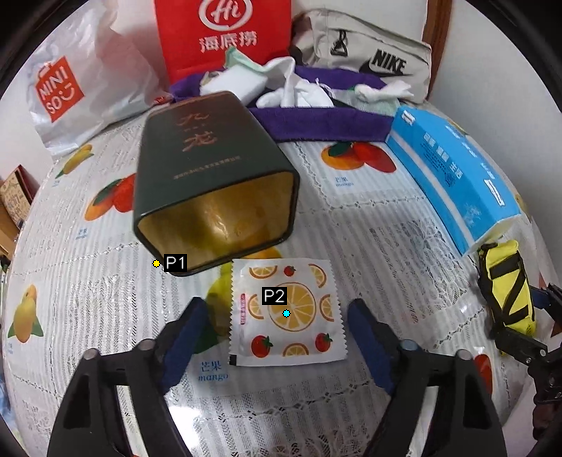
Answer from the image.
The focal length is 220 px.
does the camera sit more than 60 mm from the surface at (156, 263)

Yes

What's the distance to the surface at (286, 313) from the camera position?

Approximately 115 mm

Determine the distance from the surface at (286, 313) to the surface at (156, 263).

Approximately 93 mm

